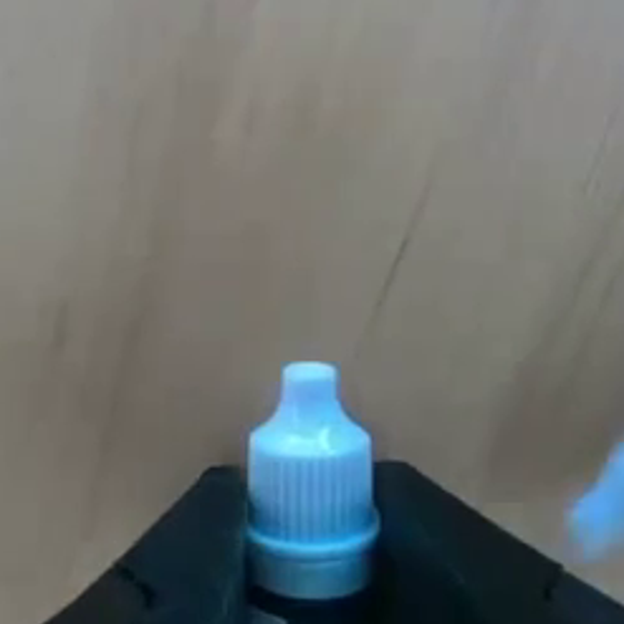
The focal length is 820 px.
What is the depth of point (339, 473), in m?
0.089
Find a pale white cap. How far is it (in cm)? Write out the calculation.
Pixel: (314, 519)
Endpoints: (313, 362), (313, 597)
Span in pixels = 597 - 362 = 235 px
Physical span ≈ 2.6 cm
Distance = focal length * physical span / span in pixels = 820 * 2.6 / 235 = 9.1 cm
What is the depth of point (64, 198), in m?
0.106
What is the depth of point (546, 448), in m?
0.115
